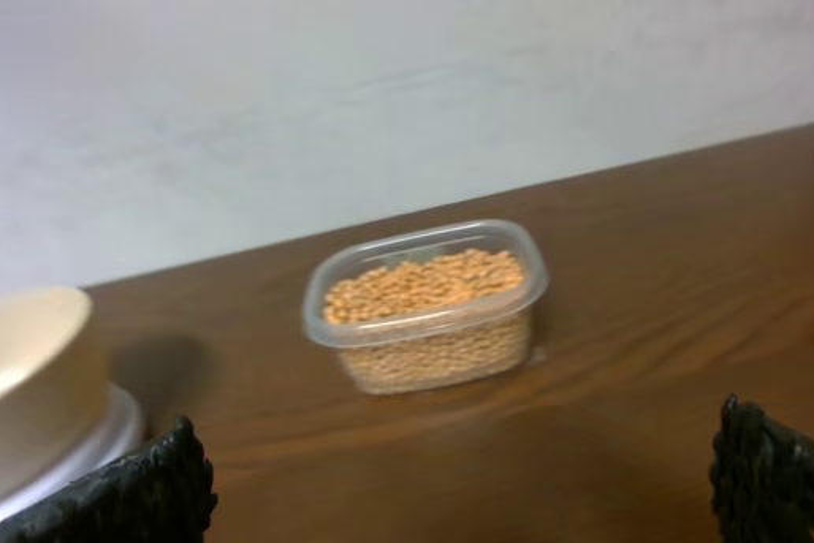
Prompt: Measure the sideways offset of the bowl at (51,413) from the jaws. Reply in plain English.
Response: Compared with the fingertips, the bowl at (51,413) sits off to the side by 23 centimeters left.

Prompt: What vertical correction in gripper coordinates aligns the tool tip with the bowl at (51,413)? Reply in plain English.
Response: The TCP, moving up or down in the end effector's frame to center on the bowl at (51,413), needs to go 12 centimeters down.

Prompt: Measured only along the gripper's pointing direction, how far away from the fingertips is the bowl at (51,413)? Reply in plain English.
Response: The gripper's remaining advance to be level with the bowl at (51,413) is 16 centimeters.

